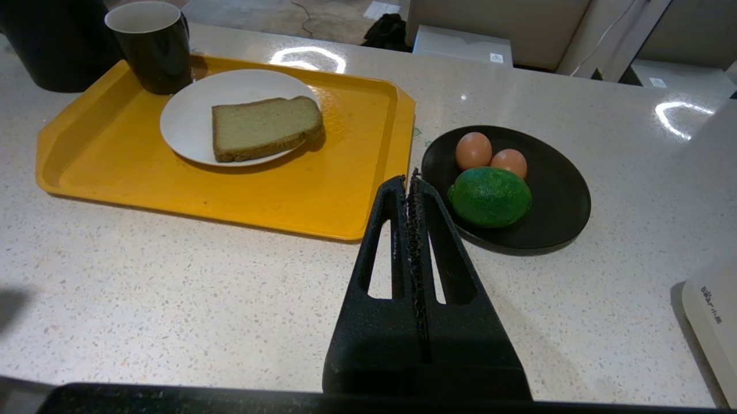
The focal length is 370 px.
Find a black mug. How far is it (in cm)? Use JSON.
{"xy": [152, 45], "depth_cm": 46.7}
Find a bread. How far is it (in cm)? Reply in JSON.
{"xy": [265, 127], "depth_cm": 46.5}
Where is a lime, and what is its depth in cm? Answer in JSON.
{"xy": [489, 197], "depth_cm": 37.8}
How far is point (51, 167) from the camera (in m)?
0.418
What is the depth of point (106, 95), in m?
0.487
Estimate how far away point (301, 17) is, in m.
2.433
